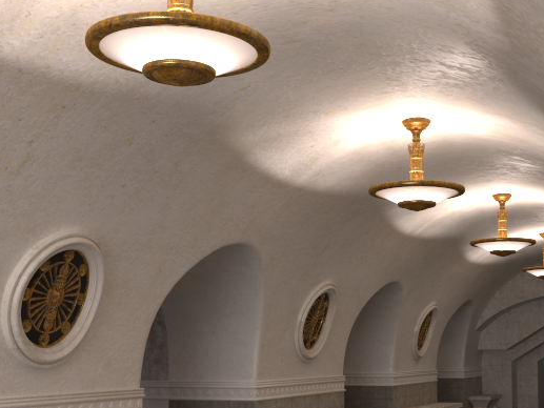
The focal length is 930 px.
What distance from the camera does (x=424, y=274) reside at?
683 inches

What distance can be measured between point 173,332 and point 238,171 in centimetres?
381

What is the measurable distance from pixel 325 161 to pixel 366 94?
1834 millimetres

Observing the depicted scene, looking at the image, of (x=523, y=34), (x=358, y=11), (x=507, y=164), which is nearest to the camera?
(x=523, y=34)

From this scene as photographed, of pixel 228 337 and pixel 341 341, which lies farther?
pixel 341 341

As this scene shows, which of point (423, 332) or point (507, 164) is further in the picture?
point (423, 332)

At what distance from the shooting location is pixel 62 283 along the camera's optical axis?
8.32 m

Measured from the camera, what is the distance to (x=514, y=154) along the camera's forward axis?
10903mm

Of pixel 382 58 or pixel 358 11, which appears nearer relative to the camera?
pixel 358 11

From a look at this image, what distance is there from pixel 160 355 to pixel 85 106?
20.1 feet

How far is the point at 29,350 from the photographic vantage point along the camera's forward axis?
798cm

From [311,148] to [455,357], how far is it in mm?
14325

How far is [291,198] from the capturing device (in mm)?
10950

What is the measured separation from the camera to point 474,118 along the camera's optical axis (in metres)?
9.40

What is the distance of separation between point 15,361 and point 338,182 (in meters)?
4.72

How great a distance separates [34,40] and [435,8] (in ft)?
8.61

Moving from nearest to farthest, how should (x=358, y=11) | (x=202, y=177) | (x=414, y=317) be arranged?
(x=358, y=11) < (x=202, y=177) < (x=414, y=317)

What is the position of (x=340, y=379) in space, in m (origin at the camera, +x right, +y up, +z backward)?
(1.10, -2.83, -14.90)

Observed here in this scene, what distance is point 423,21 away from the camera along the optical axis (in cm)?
652

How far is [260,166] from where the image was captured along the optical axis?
980cm

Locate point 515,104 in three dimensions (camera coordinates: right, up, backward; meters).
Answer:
(2.13, 0.88, -8.12)

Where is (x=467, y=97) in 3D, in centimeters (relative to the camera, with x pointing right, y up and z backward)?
(180, 98, -854)

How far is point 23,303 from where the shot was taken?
863cm
